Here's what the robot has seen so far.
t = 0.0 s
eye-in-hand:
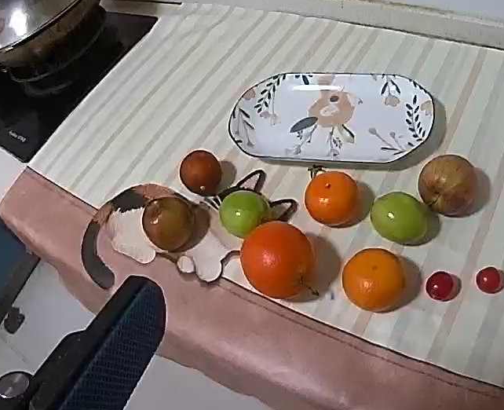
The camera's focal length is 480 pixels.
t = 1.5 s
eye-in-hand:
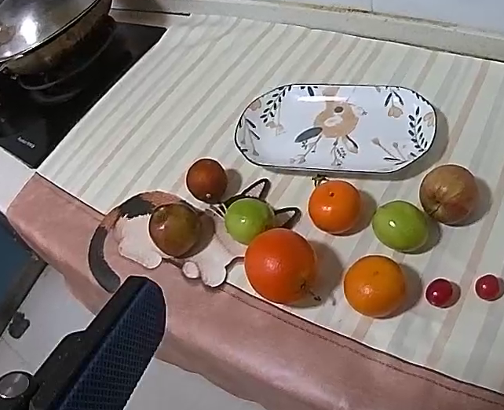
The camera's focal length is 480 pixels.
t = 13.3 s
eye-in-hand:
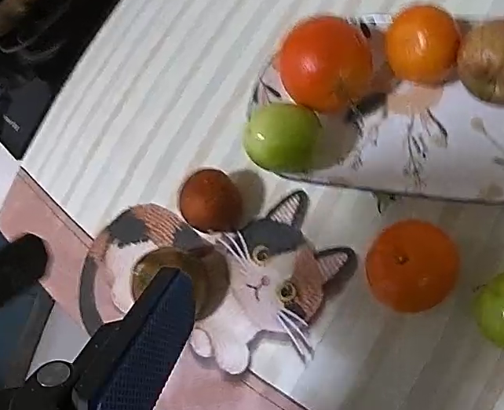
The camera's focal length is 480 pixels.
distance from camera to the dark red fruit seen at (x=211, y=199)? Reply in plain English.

That's 38.6 cm.

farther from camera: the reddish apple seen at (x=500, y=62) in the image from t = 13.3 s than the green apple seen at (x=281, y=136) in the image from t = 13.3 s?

No

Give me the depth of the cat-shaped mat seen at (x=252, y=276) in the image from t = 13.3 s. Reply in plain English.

That's 39.9 cm.

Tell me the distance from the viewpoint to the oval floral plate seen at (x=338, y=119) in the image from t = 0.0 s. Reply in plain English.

Estimated at 62.8 cm.

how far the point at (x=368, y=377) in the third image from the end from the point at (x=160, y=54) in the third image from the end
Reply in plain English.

My estimate is 66.4 cm.

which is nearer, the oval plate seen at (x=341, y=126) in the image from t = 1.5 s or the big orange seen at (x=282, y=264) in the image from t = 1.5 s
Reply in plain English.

The big orange is nearer the lens.

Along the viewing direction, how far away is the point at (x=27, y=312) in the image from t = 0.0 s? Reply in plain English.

The point at (x=27, y=312) in the image from t = 0.0 s sits about 160.3 cm away.

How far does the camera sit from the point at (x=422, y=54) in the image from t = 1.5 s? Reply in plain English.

About 69.5 cm from the camera.

